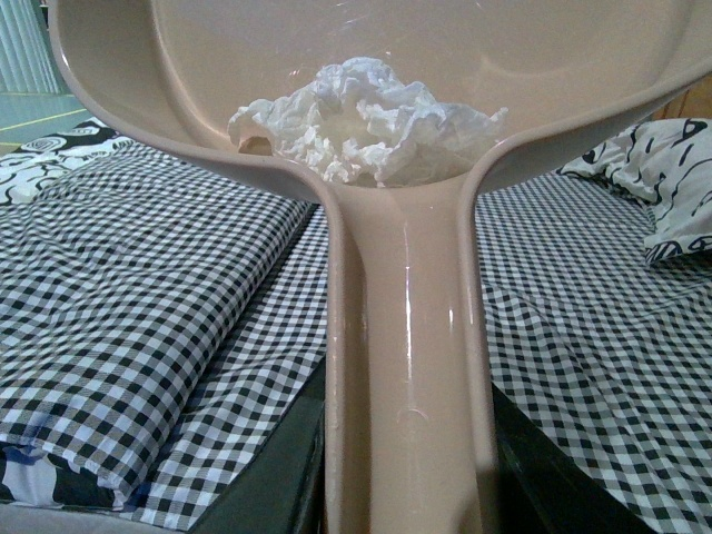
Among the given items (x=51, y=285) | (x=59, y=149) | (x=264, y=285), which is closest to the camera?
(x=51, y=285)

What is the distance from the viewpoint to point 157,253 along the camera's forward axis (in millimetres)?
621

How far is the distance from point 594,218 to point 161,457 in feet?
3.041

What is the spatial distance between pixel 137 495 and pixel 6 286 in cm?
31.7

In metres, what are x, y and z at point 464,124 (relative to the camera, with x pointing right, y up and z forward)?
(0.032, 0.044, 0.132)

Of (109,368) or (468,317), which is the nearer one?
(468,317)

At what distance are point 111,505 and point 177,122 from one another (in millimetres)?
365

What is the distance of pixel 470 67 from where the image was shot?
0.172 metres

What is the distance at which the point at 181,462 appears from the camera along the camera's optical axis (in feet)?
1.380

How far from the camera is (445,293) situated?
87 millimetres

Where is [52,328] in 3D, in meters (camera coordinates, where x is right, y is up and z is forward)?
(-0.336, -0.061, 0.487)

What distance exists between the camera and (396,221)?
97 mm

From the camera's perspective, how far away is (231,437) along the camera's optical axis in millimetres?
447

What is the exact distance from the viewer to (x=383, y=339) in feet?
0.283

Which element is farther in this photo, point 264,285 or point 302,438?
point 264,285

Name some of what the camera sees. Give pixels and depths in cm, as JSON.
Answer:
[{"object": "pale pink dustpan", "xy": [167, 67], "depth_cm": 18.4}, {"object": "bed", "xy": [167, 335], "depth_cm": 47.8}, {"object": "trash", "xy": [363, 124], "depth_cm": 13.4}, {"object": "dustpan handle", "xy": [405, 366], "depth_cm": 8.3}]

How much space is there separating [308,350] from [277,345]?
0.148 ft

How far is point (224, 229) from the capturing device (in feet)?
2.272
